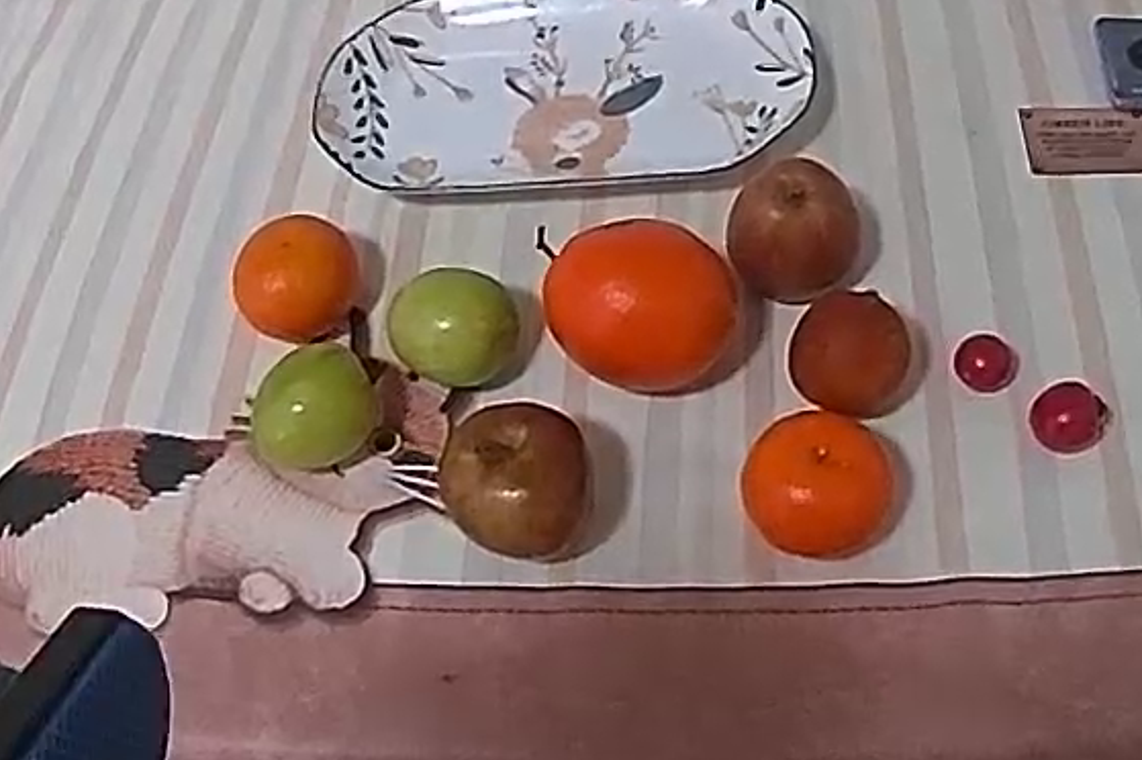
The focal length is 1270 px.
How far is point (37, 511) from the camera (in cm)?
55.2
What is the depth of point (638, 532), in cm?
53.2
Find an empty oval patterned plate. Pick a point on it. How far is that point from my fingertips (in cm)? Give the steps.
Where the fingertips would meet: at (699, 608), depth: about 12.9 cm
Empty oval patterned plate: at (571, 84), depth: about 69.3 cm
Ahead = object depth - fingertip depth = 69.3 - 12.9 = 56.4 cm
Right of the fingertips: about -6.6 cm
Down from the fingertips: about -13.3 cm
Total distance = sqrt(ahead^2 + right^2 + down^2) = sqrt(56.4^2 + (-6.6)^2 + (-13.3)^2) = 58.3 cm
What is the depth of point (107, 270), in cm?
64.3
